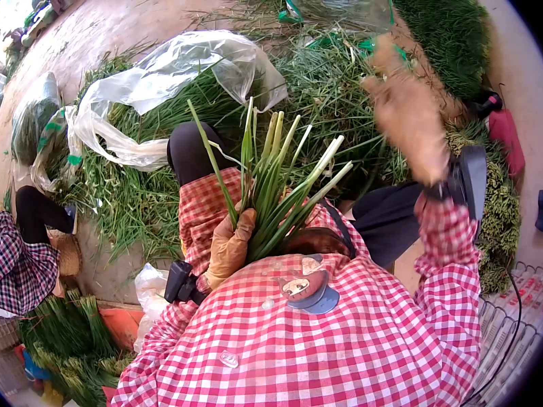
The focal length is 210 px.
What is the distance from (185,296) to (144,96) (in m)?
0.53

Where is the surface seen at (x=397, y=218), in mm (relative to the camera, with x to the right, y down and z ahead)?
(292, 37, 424)

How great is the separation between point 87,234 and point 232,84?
101.2cm

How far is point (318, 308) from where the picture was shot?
0.650ft

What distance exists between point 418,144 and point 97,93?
26.14 inches

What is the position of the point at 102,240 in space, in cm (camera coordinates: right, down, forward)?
(-81.3, 19.1, 76.3)

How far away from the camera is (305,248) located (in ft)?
1.09

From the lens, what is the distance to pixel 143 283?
0.67m

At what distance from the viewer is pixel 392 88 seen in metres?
0.16

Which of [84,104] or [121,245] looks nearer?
[84,104]

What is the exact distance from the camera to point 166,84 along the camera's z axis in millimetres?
507

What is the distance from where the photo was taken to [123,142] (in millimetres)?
452

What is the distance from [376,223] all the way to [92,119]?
81.1 cm

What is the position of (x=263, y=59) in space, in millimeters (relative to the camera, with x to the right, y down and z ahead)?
(-15, -409, 497)

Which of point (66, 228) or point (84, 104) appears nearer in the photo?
point (84, 104)

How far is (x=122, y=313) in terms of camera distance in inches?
29.26

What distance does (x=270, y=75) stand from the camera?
52.2cm

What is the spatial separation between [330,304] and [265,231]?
14.0cm

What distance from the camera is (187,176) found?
0.35 meters

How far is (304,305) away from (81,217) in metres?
1.16
